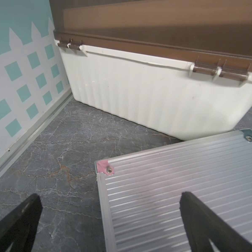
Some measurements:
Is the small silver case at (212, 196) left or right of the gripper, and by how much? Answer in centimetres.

9.5 right

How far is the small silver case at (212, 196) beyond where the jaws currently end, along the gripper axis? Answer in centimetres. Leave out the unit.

2.5

